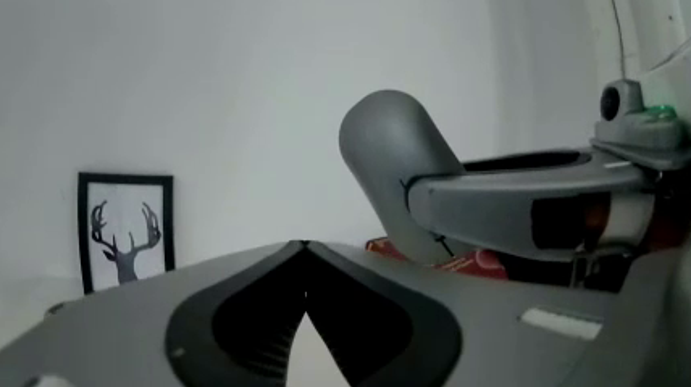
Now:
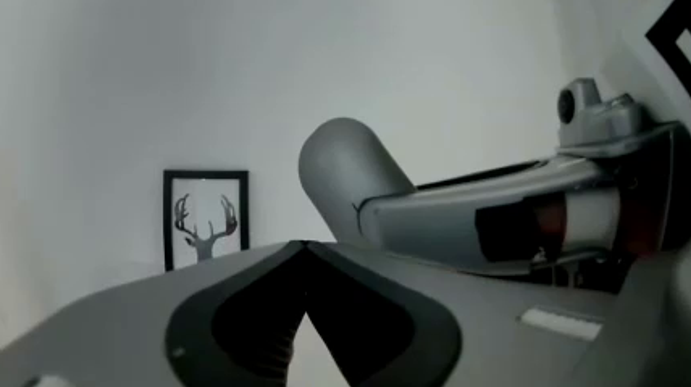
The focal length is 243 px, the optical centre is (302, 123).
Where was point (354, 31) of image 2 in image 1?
[296, 33]
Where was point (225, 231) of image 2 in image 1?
[147, 243]
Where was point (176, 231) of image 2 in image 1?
[93, 243]
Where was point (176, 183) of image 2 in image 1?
[92, 187]
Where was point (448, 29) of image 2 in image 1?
[388, 41]
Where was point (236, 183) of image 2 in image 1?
[159, 189]
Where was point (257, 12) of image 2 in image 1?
[195, 2]
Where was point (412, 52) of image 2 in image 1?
[352, 60]
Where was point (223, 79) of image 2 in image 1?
[150, 73]
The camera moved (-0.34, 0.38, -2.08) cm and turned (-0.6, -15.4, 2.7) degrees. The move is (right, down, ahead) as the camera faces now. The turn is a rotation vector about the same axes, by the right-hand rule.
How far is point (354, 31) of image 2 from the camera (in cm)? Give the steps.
Match in image 1: (296, 33)
Lens distortion: small
Without the rotation = (296, 33) rotated by (0.6, 15.4, -2.7) degrees = (358, 26)
Parallax in y = 26 - 31 = -5 px, too small to triangulate
Depth ≈ 42.8 cm
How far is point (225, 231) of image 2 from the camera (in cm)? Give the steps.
Match in image 1: (147, 243)
Lens distortion: too large to triangulate
Depth ≈ 38.0 cm
